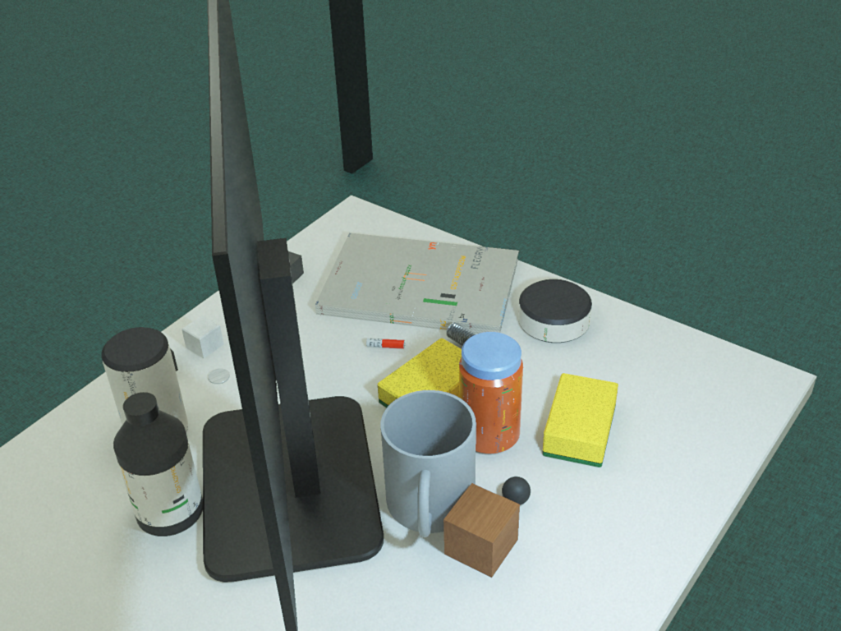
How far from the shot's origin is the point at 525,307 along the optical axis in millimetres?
1180

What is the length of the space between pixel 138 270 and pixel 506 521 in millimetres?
1961

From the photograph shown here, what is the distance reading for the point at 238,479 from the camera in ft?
3.350

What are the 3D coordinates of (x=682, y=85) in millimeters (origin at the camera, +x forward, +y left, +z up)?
(3393, -872, 768)

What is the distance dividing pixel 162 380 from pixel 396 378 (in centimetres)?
24.7

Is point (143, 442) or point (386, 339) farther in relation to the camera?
point (386, 339)

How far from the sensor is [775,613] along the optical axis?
1.822 m

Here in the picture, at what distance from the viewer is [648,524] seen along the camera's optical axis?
975mm

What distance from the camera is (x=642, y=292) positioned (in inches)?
100.19

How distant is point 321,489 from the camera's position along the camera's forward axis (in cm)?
100.8

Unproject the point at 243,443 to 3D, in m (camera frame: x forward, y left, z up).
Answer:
(1.059, 0.184, -0.133)

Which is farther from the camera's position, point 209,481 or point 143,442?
point 209,481

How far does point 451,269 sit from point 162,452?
1.577 ft

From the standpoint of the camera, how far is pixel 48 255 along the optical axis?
273.8 centimetres

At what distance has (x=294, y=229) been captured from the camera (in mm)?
2801

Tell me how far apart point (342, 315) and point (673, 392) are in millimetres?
396

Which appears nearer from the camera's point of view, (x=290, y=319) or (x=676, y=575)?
(x=290, y=319)
